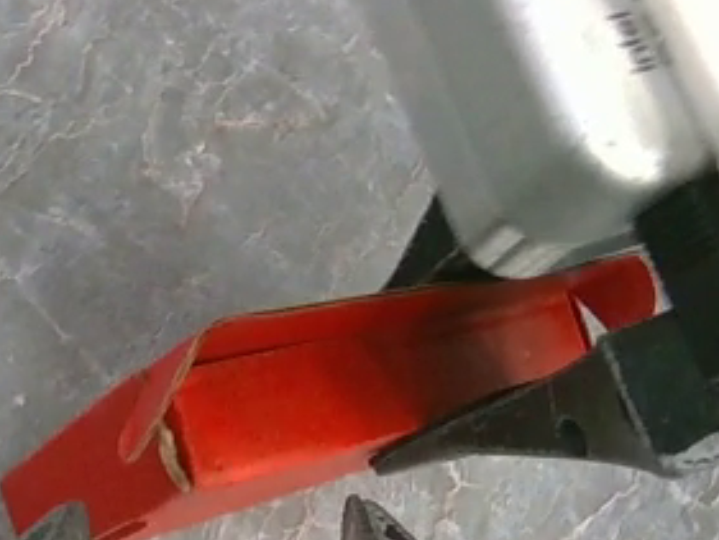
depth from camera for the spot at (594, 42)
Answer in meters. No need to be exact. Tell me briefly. The distance between the lens and the spot at (594, 42) is 0.09 m.
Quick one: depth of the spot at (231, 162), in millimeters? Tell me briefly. Measured from the camera, the spot at (231, 162) is 324 mm away.
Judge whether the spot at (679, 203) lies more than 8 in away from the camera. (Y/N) N
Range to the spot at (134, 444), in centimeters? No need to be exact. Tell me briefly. The range from the camera to the spot at (134, 444) is 17 cm.
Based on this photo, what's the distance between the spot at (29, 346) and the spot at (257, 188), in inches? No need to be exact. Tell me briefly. Between the spot at (29, 346) and the spot at (257, 188), the distance is 4 in.
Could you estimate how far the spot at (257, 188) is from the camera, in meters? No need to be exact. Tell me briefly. In this image, the depth of the spot at (257, 188) is roughly 0.33 m.
